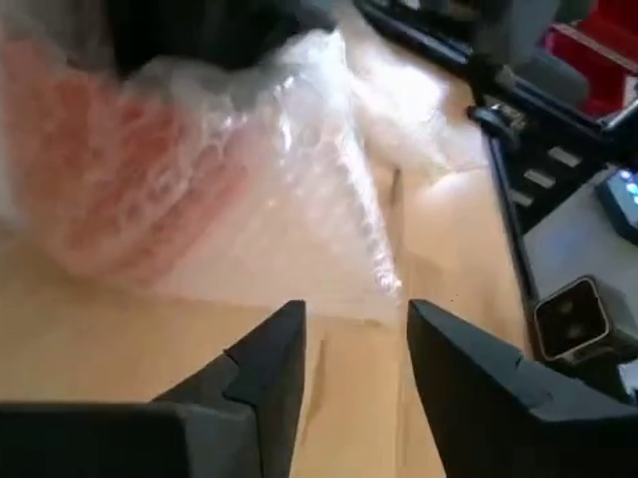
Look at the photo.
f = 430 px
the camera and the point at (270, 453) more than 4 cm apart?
Yep
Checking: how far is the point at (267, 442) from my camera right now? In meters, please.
I'd say 0.060 m.
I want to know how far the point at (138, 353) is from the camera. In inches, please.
6.6 in or so.
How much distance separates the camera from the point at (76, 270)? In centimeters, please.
It's 17.8 cm away.
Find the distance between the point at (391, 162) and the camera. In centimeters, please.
Roughly 35.8 cm.
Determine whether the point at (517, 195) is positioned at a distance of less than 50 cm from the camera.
Nope
